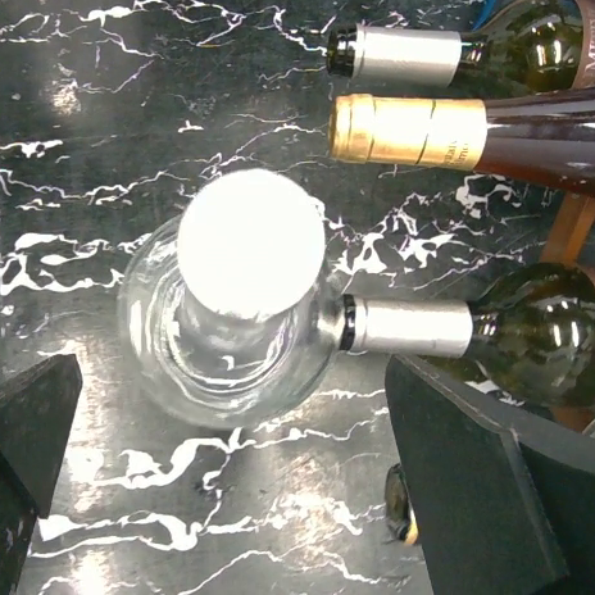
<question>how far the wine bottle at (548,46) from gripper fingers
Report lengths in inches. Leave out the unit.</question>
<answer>10.2</answer>
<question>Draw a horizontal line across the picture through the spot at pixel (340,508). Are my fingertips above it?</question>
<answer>yes</answer>
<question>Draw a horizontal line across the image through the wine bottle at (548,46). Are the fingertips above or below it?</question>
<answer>below</answer>
